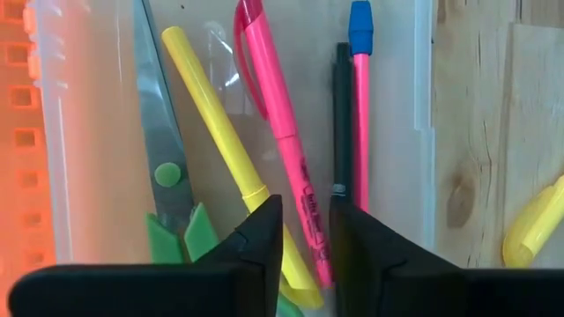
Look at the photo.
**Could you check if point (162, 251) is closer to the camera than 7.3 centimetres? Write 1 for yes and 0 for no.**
0

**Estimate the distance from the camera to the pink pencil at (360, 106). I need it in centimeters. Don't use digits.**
thirteen centimetres

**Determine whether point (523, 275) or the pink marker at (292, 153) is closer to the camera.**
point (523, 275)

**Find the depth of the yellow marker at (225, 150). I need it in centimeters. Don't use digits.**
twelve centimetres

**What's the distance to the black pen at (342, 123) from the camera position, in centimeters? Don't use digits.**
thirteen centimetres

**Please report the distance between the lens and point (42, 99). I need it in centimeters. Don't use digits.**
twelve centimetres

